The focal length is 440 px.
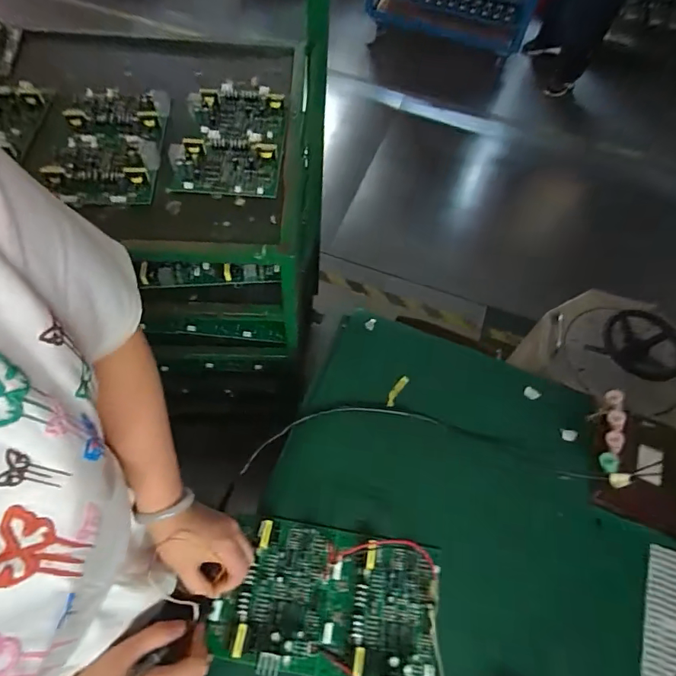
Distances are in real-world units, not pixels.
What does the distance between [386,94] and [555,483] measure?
2327mm

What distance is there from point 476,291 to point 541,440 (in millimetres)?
1765

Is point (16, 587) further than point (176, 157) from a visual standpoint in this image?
No

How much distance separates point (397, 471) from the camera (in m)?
0.60

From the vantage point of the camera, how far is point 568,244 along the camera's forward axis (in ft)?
6.62

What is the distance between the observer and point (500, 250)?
7.016ft

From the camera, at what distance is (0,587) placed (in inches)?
9.08

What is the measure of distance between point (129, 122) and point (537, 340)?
0.88 metres

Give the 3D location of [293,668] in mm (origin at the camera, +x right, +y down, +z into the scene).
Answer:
(-49, 365, 485)

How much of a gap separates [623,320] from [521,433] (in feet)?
1.59

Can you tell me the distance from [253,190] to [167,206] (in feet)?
0.39

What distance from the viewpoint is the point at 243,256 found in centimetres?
57.3

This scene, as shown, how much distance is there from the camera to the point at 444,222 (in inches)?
85.08

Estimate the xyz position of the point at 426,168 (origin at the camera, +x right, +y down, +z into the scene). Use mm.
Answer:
(423, -807, 2092)

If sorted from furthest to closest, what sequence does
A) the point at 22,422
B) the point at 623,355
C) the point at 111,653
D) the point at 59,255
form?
the point at 623,355 → the point at 111,653 → the point at 59,255 → the point at 22,422

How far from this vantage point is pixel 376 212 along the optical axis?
222.4cm

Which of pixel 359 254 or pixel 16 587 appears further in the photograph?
pixel 359 254

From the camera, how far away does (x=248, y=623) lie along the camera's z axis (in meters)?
0.49

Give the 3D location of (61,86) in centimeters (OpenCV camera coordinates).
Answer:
(-47.0, -42.7, 74.5)

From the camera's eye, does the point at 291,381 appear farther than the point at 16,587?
Yes

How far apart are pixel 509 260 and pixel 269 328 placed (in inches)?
67.12

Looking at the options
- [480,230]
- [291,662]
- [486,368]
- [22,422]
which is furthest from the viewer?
[480,230]

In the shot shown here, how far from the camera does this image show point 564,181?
1.97 meters
